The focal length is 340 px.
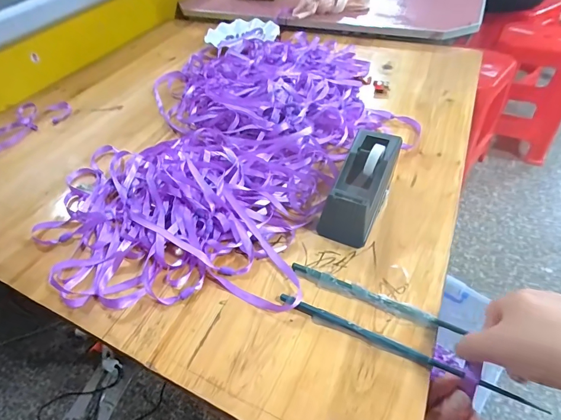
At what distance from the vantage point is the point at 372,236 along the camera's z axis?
17.30 inches

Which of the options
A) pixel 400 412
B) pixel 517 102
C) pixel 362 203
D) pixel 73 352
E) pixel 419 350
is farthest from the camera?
pixel 517 102

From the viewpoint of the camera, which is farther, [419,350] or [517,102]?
[517,102]

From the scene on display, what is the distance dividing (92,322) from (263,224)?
0.224 meters

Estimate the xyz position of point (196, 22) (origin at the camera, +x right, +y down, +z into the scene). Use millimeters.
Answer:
(-257, -571, 1029)

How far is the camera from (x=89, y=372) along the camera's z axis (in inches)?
38.75

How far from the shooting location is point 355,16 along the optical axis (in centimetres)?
92.6

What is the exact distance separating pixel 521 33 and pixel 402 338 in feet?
5.607

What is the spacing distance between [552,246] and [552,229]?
0.271ft

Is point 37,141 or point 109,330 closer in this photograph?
point 109,330

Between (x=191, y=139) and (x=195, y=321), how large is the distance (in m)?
0.298

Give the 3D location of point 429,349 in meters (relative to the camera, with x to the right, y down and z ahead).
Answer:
(0.141, 0.133, 0.347)

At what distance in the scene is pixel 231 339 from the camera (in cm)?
34.5

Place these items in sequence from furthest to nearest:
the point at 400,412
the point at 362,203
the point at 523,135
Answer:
1. the point at 523,135
2. the point at 362,203
3. the point at 400,412

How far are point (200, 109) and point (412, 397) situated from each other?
0.524 meters

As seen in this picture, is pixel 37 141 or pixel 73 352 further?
pixel 73 352

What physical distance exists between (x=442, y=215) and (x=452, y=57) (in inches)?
19.03

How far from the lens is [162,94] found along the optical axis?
69.6 centimetres

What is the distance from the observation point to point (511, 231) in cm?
137.1

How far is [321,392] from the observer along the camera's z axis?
1.026 feet

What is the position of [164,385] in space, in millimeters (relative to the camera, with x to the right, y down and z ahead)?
(-332, 503, 957)

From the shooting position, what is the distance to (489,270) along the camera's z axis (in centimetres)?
126.3

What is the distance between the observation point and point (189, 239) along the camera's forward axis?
0.410 meters
